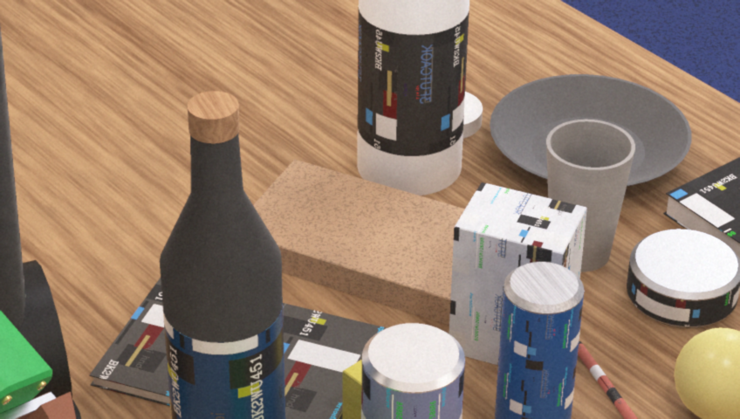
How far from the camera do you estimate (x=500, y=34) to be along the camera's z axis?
1721 millimetres

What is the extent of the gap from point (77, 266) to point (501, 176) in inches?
14.22

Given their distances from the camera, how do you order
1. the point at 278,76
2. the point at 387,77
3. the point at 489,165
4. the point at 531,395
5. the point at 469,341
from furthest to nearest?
the point at 278,76 > the point at 489,165 > the point at 387,77 > the point at 469,341 > the point at 531,395

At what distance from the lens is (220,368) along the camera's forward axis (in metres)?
1.149

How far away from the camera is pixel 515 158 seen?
1.521 metres

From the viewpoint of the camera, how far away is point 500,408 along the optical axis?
1264 millimetres

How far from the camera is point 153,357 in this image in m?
1.335

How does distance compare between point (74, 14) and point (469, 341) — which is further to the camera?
point (74, 14)

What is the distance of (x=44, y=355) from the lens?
116.0 centimetres

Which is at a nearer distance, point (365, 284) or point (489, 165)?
point (365, 284)

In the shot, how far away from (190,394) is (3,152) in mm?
216

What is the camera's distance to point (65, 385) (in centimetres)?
117.2

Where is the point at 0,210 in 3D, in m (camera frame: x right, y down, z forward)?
(-0.215, 0.001, 1.070)

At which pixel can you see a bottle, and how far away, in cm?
(222, 284), 111.3 cm

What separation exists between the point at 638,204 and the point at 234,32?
1.435 ft

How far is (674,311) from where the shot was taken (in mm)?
1370

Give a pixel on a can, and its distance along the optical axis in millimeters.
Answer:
[683, 278], 1375 millimeters

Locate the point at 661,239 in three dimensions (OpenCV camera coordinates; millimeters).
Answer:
(225, 23, 1413)

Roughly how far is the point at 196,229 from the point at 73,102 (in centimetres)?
54.8
